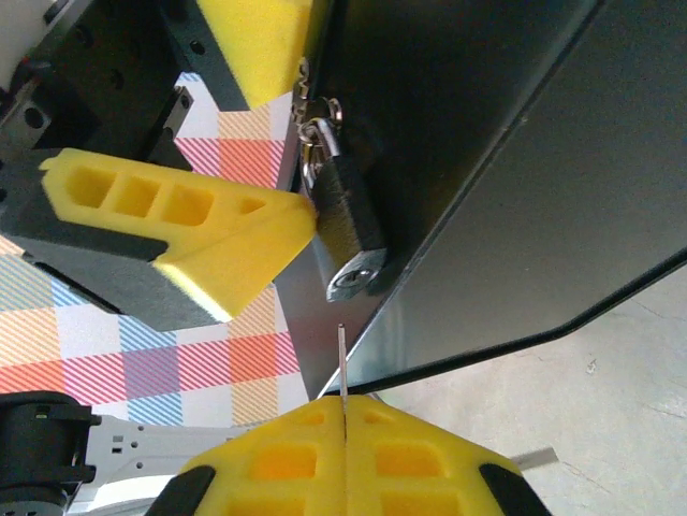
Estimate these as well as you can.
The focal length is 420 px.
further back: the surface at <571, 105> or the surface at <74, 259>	surface at <74, 259>
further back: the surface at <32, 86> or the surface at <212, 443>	surface at <212, 443>
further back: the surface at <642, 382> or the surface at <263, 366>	surface at <263, 366>
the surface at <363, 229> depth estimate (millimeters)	102
